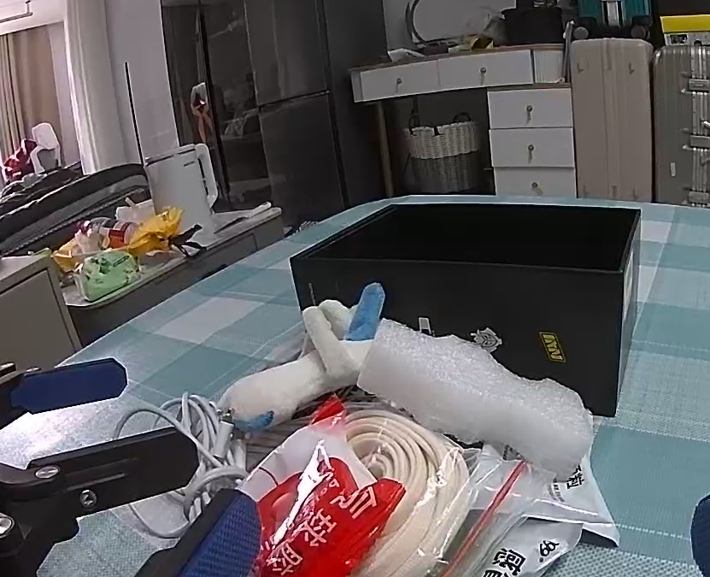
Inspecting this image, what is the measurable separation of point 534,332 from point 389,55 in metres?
2.465

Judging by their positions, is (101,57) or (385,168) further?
(101,57)

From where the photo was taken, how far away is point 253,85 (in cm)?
292.7

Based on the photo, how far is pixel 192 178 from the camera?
4.265 feet

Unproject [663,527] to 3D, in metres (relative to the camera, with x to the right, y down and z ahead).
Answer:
(0.114, 0.090, 0.158)

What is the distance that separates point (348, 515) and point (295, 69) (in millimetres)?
2709

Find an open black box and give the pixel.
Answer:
(494, 279)

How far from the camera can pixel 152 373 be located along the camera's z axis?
0.379 metres

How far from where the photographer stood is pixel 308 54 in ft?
8.089

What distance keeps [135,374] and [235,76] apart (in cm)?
301.6

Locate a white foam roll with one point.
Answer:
(478, 392)

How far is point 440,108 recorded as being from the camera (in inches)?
93.50

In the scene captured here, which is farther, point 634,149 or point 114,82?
point 114,82

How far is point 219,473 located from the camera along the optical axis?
197mm

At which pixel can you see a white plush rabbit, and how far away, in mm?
(317,356), 227 mm

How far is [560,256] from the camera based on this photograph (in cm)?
31.0

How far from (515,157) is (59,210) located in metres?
1.882

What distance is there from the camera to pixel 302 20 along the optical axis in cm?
241.5

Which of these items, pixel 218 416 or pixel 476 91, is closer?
pixel 218 416

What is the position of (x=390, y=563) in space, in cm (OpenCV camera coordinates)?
(0.7, 7.8, 13.5)
